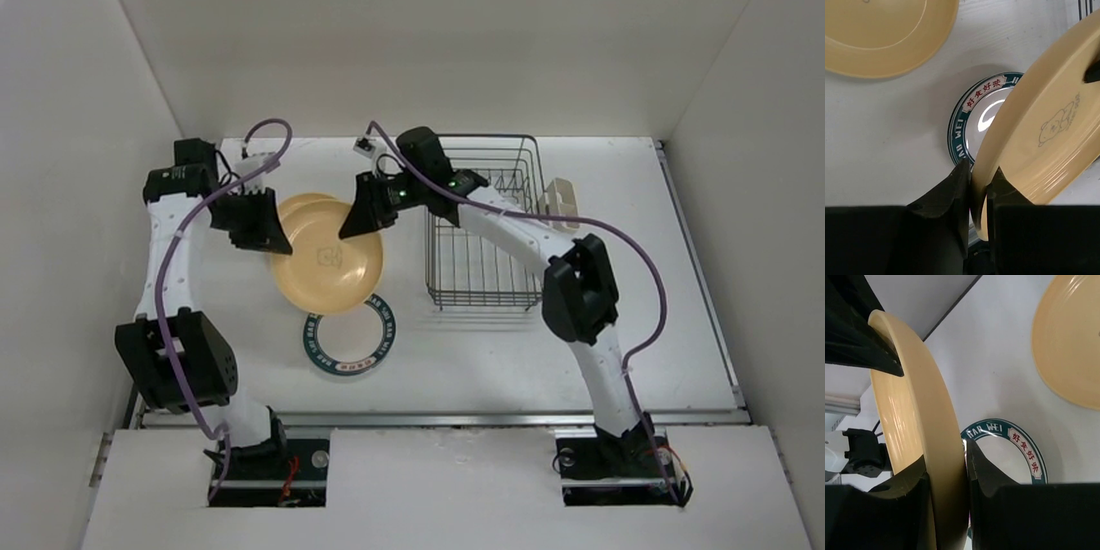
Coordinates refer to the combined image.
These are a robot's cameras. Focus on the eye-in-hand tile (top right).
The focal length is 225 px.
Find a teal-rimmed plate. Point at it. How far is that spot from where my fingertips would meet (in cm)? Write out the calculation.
Where the fingertips would meet: pixel (978, 165), depth ≈ 14.9 cm
Teal-rimmed plate: pixel (974, 109), depth ≈ 31.9 cm
Forward = object depth - fingertip depth = 31.9 - 14.9 = 17.0 cm
Right of the fingertips ≈ -1.2 cm
Down from the fingertips ≈ -6.1 cm
Distance = √(forward² + right² + down²) = √(17.0² + (-1.2)² + (-6.1)²) = 18.1 cm
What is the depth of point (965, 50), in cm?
30.1
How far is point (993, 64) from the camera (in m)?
0.324
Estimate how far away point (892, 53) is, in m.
0.256
